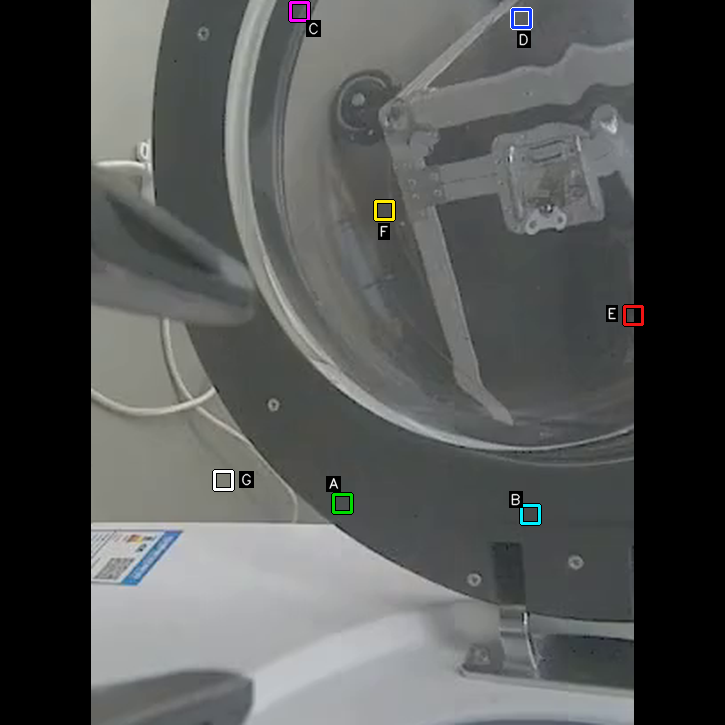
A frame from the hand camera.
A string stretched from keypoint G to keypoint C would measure 0.651 metres.
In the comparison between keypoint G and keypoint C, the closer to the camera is keypoint C.
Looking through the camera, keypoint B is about 0.450 metres away.
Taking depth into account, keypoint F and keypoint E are 0.120 metres apart.
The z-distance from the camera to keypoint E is 0.372 metres.
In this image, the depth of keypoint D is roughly 0.396 metres.
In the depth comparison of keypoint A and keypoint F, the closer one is keypoint F.
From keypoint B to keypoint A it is 0.108 metres.
